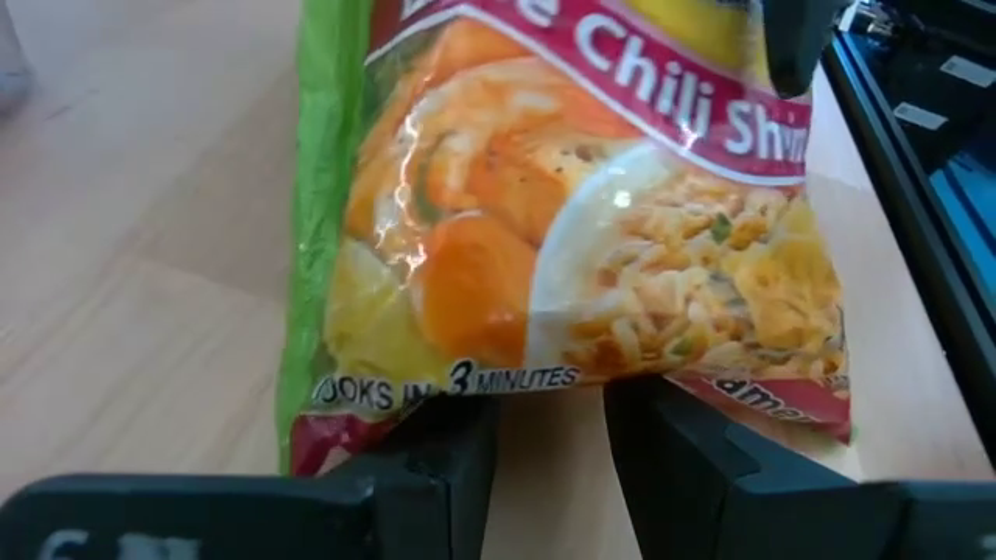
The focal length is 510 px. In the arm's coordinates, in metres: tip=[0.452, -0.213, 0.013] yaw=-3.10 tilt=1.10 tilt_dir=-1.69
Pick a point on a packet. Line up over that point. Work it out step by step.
Packet: at (554, 220)
Where the gripper would land: (549, 373)
Gap right in the picture ≈ -0.016 m
Gap up in the picture ≈ -0.002 m
Picture right, in the arm's axes = (cos(yaw), sin(yaw)) = (cos(-3.10), sin(-3.10)) = (-0.999, -0.042)
Picture up, in the arm's axes = (-sin(yaw), cos(yaw)) = (0.042, -0.999)
Move = gap right × picture right + gap up × picture up = -0.016 × (-0.999, -0.042) + (-0.002) × (0.042, -0.999) = (0.016, 0.003) m
Goal = tip + move = (0.452, -0.213) + (0.016, 0.003) = (0.468, -0.210) m
Length of the move = √(0.016² + 0.003²) = 0.016 m
Lined up before moving (within 0.02 m)? 0.016 < 0.02, so yes
